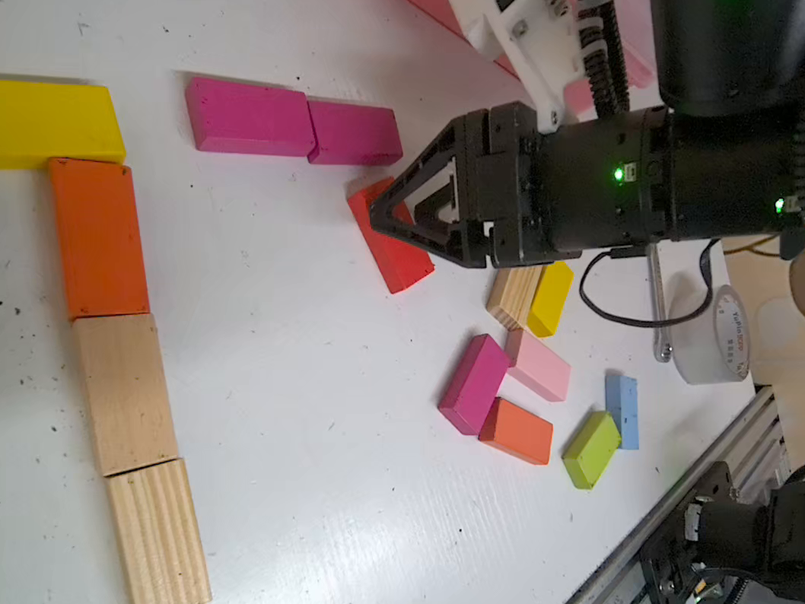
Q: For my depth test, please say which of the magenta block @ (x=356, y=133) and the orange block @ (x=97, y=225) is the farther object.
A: the magenta block
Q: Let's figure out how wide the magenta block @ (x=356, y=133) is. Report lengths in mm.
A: roughly 32 mm
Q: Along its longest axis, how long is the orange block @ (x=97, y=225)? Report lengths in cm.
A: roughly 6.0 cm
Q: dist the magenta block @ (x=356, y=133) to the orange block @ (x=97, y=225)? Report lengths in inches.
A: roughly 5.8 in
